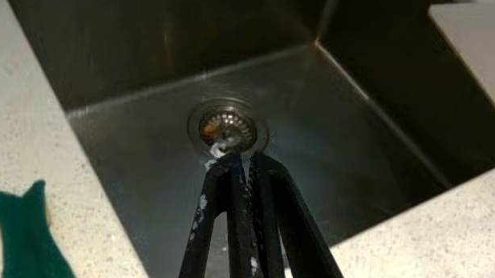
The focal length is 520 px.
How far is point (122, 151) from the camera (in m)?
0.717
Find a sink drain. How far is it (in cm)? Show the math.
Pixel: (227, 130)
Opposite edges: (188, 127), (265, 127)
Size in pixels = 265 - 188 = 77 px
Physical size ≈ 11.4 cm
Distance = focal length × physical size / size in pixels = 520 × 11.4 / 77 = 77.0 cm
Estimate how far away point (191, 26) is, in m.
0.712
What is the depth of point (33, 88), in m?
0.455
